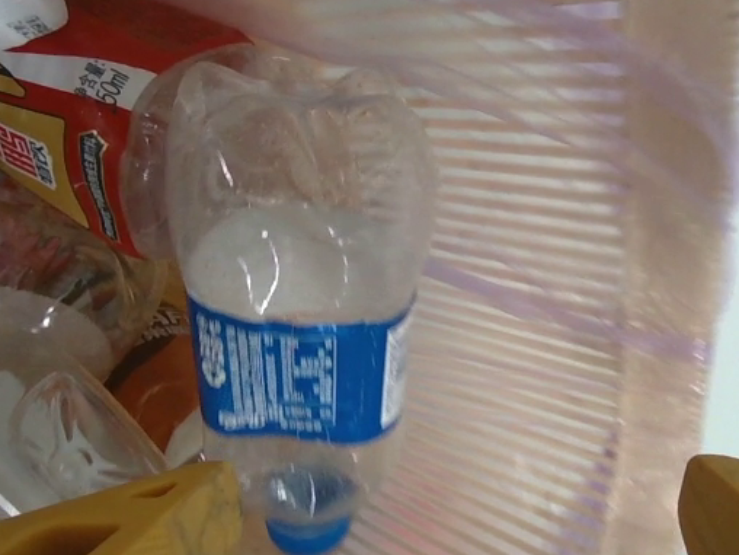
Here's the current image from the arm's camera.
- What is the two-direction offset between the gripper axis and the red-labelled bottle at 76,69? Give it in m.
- 0.087 meters to the left / 0.058 meters up
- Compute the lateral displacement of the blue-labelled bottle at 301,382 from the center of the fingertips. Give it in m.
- 0.037 meters to the left
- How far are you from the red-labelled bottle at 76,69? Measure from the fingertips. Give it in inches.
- Around 4.9 inches
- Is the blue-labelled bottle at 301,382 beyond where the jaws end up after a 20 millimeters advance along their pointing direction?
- Yes
